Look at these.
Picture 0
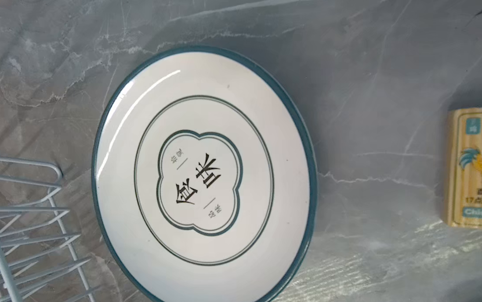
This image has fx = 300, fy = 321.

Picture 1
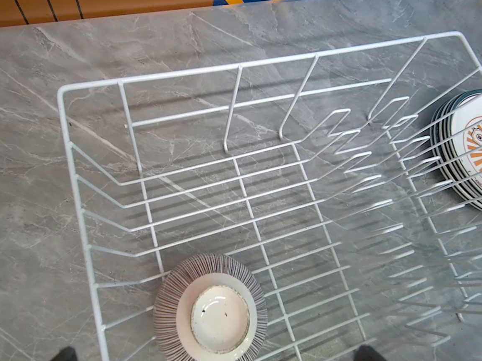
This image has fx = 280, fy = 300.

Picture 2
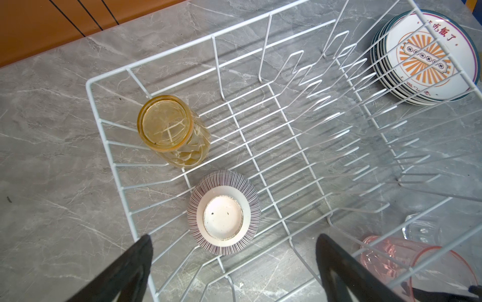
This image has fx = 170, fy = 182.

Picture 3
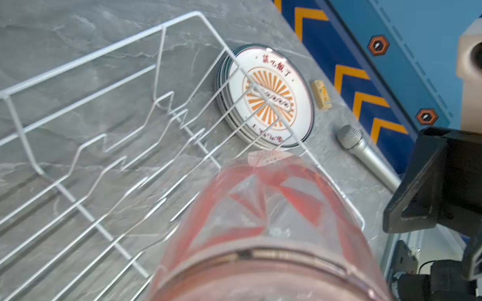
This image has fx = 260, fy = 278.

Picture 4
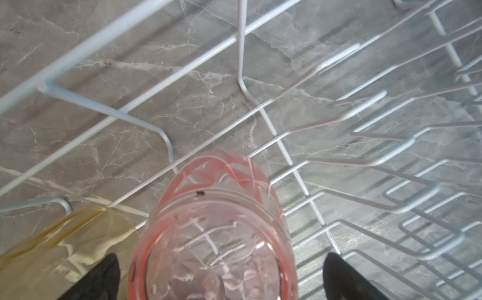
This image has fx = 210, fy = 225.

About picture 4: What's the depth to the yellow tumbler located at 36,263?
9.9 cm

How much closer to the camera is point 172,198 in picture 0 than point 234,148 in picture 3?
19.5 cm

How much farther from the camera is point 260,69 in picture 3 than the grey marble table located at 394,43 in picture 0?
26.3 cm

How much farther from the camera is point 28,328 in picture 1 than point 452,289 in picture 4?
4.2 cm

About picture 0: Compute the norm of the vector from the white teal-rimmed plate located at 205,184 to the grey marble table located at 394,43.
14.4 cm

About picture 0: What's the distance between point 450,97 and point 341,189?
7.6 cm

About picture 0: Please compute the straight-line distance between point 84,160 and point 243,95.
18.9 cm

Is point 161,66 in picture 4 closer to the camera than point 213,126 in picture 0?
yes

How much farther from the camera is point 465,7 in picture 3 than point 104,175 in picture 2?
15.5 cm

